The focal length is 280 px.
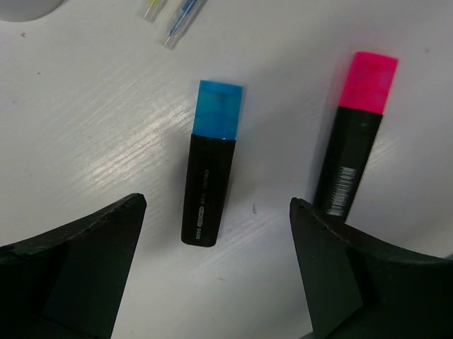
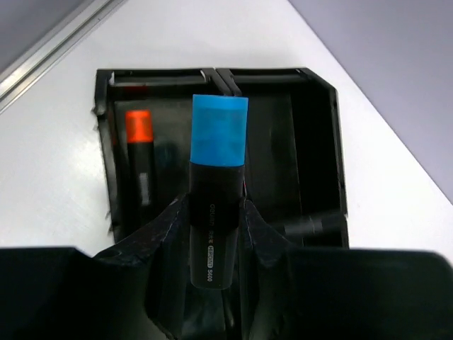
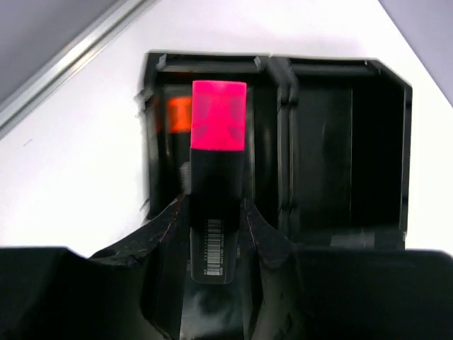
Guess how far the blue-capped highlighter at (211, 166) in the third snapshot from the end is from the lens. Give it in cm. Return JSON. {"estimate_cm": 16.9}
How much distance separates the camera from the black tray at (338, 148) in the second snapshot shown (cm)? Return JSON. {"estimate_cm": 30.2}
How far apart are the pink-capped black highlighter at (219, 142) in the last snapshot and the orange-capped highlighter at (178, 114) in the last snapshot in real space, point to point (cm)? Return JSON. {"estimate_cm": 16.4}
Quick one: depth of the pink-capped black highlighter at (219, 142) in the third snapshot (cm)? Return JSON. {"estimate_cm": 12.4}
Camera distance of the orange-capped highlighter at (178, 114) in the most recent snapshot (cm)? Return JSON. {"estimate_cm": 27.6}
